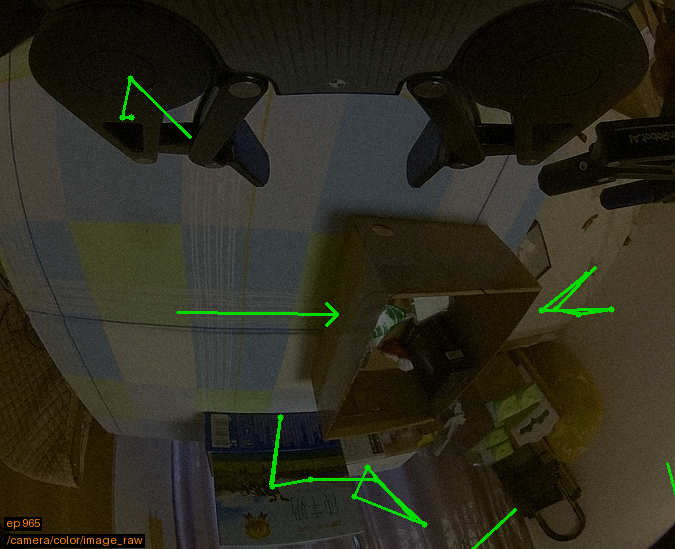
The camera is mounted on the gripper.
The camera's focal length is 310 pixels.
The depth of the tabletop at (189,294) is 37.6 centimeters.
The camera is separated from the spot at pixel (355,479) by 135.7 centimeters.
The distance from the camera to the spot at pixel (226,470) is 47.6 centimeters.
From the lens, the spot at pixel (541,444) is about 126.6 centimeters away.
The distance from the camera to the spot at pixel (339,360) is 37.3 centimeters.
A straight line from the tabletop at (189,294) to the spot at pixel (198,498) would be 135.3 centimeters long.
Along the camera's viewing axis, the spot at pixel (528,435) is 121.8 centimeters out.
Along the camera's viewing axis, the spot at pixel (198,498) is 104.8 centimeters out.
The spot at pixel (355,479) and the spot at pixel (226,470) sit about 120.0 centimeters from each other.
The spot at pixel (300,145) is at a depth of 29.2 centimeters.
